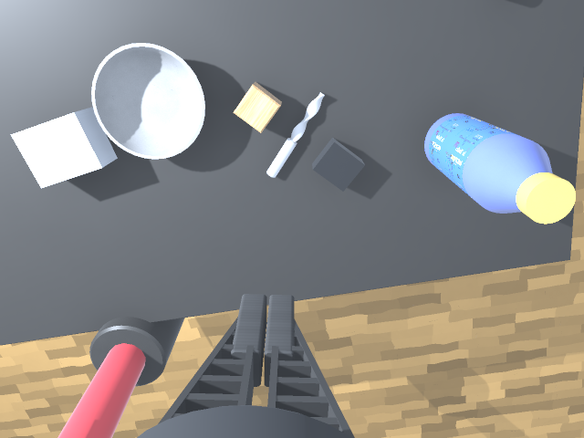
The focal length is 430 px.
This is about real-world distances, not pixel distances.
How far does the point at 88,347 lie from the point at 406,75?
59.23 inches

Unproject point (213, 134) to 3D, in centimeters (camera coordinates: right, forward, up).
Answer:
(-7.8, 42.2, 8.4)

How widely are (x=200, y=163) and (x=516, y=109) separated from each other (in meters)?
0.316

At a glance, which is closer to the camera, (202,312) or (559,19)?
(559,19)

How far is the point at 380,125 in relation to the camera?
41.8cm

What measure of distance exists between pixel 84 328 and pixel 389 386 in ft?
4.309

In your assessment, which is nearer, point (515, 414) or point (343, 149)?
point (343, 149)

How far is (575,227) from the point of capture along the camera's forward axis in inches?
52.18

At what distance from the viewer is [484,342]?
149.2 cm

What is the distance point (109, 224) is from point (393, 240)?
0.308 meters

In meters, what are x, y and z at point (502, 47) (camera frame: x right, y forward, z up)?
(0.193, 0.391, 0.157)

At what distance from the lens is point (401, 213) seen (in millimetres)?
452

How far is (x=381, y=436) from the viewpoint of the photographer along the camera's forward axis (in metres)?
1.663

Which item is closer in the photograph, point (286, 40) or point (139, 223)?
point (286, 40)

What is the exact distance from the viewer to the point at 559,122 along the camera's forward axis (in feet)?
1.364

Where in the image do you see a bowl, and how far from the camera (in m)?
(148, 100), 0.406 m

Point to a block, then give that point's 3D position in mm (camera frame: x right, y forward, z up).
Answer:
(338, 164), at (44, 410, 52)

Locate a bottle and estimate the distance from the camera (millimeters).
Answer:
(498, 168), 292 millimeters

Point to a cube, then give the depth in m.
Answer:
[257, 107], 0.382 m

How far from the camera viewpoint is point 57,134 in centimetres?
38.6

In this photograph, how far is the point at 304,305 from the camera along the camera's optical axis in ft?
4.717
